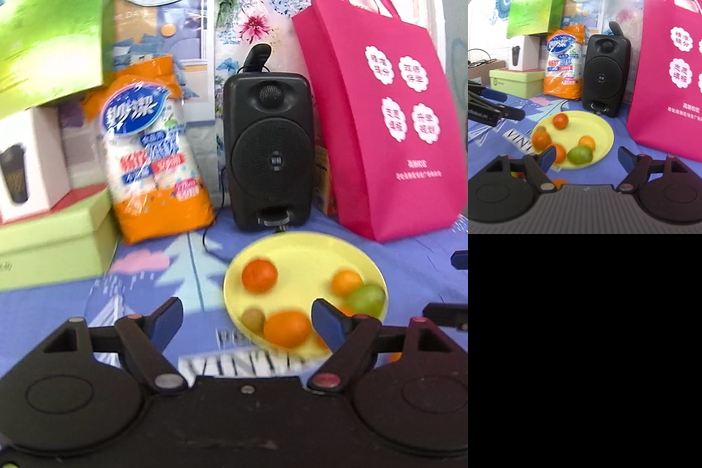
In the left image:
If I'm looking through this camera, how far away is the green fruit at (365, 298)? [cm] 23.8 cm
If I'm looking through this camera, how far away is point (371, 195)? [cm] 31.6 cm
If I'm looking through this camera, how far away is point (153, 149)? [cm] 35.7 cm
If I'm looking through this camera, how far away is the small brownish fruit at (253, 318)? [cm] 24.8 cm
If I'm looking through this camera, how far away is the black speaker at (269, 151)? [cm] 34.6 cm
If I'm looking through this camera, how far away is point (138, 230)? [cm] 37.4 cm
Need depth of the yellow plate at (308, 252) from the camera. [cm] 35.2 cm
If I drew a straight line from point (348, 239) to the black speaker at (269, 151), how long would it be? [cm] 17.0 cm
